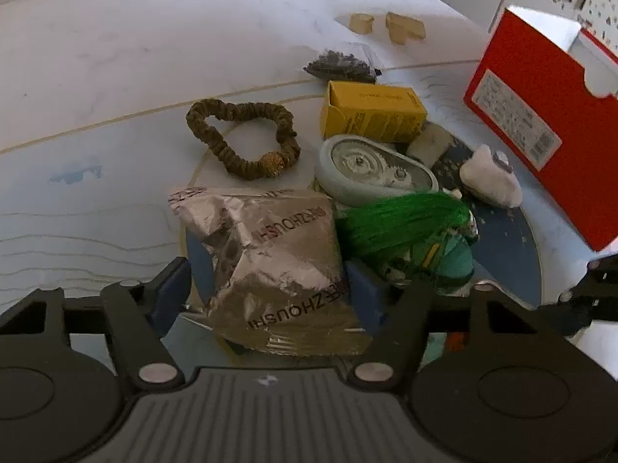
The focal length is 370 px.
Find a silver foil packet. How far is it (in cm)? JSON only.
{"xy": [276, 262], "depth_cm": 13.4}
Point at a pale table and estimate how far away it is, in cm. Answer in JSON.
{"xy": [74, 71], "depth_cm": 27.6}
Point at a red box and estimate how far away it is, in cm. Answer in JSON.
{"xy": [561, 139], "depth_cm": 23.5}
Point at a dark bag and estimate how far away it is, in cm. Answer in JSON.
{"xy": [339, 66], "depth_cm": 28.3}
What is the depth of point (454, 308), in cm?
8.4
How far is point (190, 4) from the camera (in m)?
0.380
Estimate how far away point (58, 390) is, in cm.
5.0
